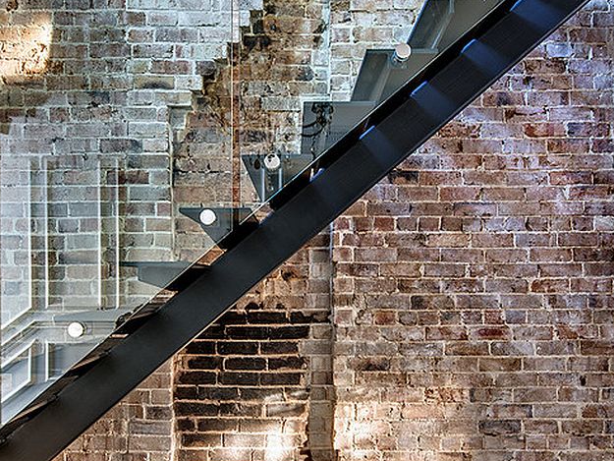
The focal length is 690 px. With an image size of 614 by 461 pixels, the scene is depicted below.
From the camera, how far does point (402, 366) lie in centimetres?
344

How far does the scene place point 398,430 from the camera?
3423mm

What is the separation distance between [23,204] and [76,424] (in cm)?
81

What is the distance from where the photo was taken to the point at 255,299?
349 cm

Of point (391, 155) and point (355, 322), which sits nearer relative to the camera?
point (391, 155)

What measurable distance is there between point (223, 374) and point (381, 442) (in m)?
0.86

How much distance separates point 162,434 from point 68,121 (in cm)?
179

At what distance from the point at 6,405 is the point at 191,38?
137 centimetres

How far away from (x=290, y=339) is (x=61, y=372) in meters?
1.42

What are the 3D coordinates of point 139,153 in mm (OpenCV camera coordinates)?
(-563, -255, 2301)

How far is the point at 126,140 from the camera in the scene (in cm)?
230

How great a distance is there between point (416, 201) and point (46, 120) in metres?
1.84

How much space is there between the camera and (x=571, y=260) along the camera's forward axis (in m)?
3.45

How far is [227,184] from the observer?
2364mm

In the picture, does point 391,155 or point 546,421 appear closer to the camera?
point 391,155

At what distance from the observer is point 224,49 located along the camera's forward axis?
2349mm

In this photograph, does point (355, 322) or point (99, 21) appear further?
point (355, 322)

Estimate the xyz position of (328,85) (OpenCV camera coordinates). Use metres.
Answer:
(0.07, -0.51, 2.43)

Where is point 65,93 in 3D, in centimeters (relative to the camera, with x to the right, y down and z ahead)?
(-81, -46, 231)

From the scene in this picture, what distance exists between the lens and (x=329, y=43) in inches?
95.6

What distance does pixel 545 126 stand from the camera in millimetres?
3472
